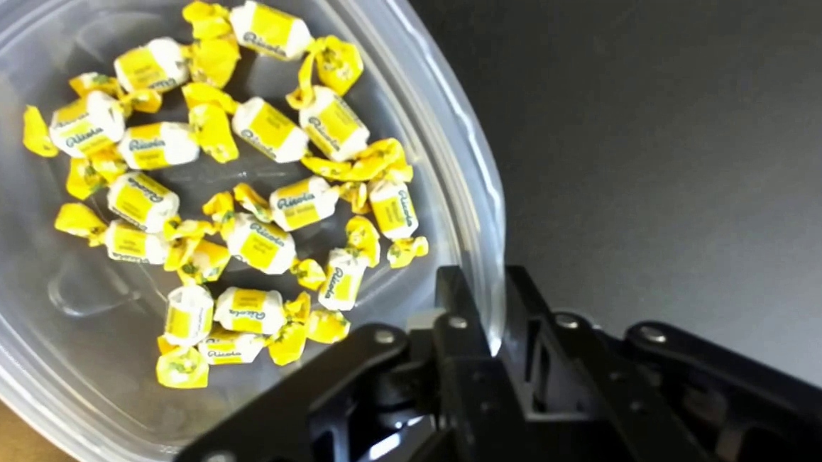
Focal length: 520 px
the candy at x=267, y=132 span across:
1.6 cm
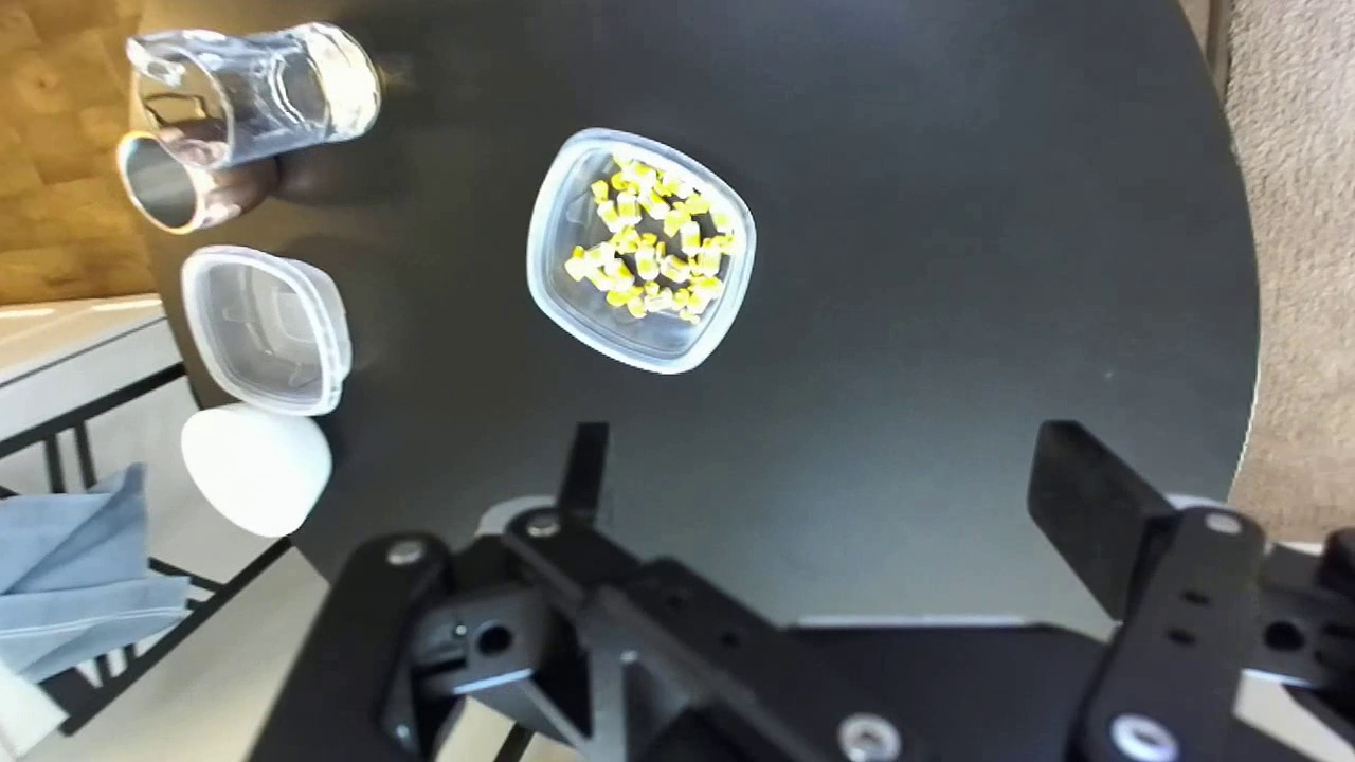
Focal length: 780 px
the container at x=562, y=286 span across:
18.3 cm
